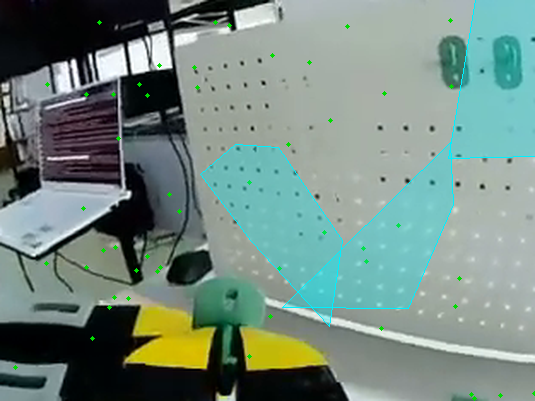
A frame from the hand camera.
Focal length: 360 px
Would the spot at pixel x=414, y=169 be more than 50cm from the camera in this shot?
No
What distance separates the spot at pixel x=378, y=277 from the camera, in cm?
39.5
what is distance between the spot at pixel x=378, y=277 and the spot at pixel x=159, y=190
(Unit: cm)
257.1
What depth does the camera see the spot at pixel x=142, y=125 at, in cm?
288.0
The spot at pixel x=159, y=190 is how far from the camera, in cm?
277.0
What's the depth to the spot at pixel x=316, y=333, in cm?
44.5
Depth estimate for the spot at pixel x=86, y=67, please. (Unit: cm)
71.9
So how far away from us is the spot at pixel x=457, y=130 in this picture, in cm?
29.1
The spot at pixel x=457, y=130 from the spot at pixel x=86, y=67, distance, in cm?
76.7
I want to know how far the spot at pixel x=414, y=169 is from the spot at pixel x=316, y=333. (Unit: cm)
24.3
